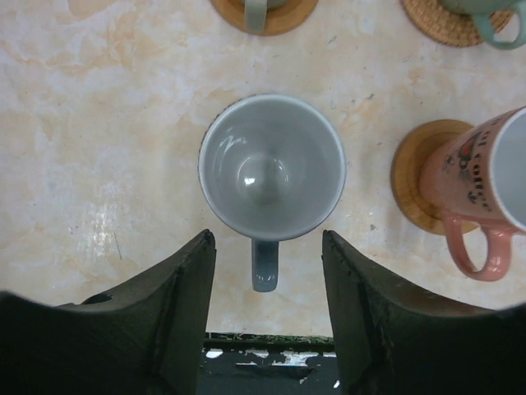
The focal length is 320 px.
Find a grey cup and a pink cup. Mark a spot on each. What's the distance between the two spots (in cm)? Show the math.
Grey cup: pixel (272, 165), depth: about 23.3 cm
Pink cup: pixel (484, 185), depth: about 16.1 cm
Gap in the image plane: about 10.8 cm
Depth gap = 23.3 - 16.1 = 7.2 cm
Straight-line distance = sqrt(gap in the image plane^2 + depth gap^2) = sqrt(10.8^2 + 7.2^2) = 13.0 cm
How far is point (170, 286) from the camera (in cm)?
8.5
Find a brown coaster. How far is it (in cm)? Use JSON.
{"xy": [418, 188], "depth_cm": 24.3}
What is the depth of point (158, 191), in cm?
23.8
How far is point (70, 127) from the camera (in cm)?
23.5
